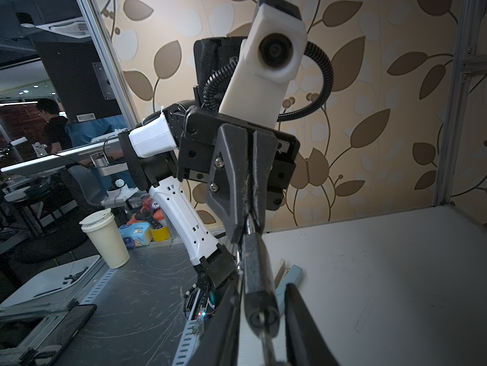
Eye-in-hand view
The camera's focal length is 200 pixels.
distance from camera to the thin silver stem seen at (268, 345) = 2.9in
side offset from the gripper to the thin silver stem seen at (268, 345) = right 0.1in
